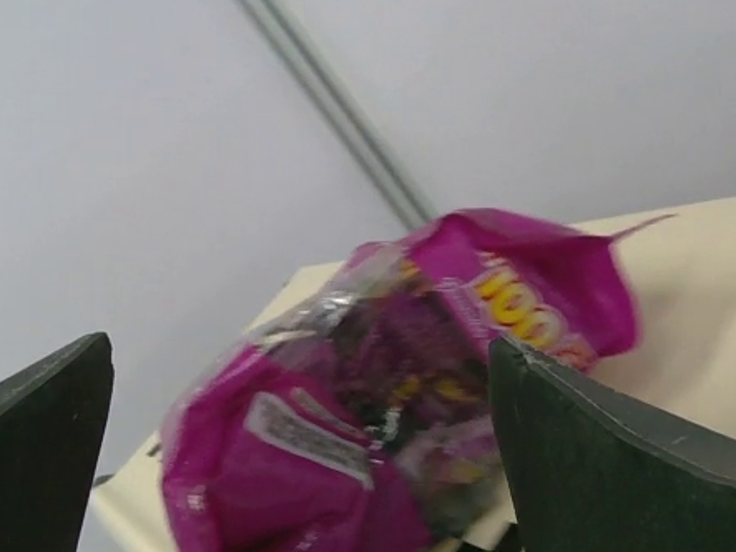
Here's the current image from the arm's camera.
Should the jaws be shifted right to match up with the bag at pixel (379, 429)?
Yes.
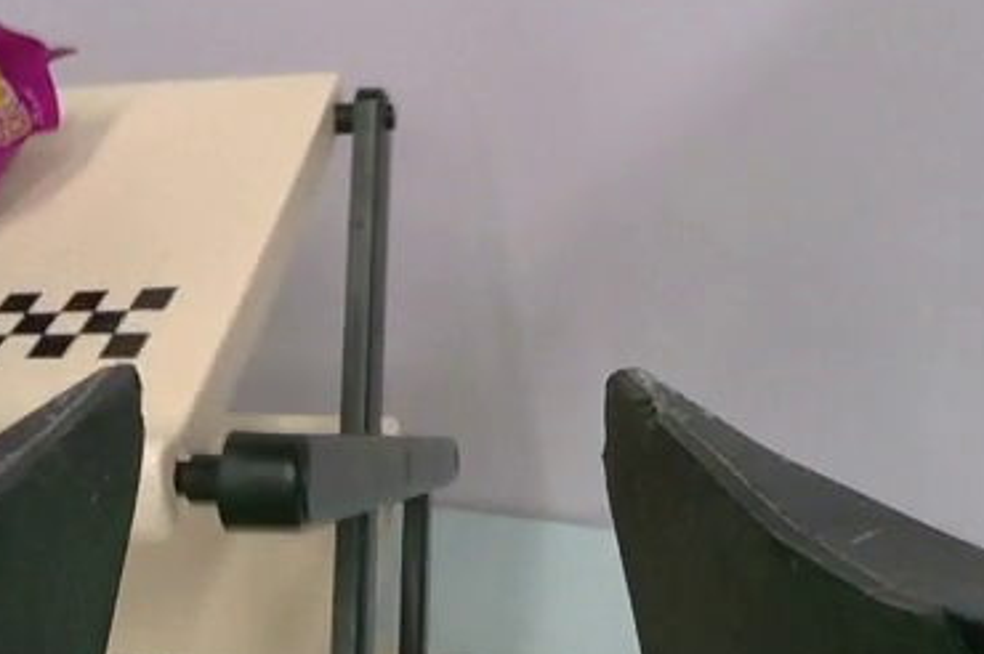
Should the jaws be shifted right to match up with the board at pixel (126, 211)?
No.
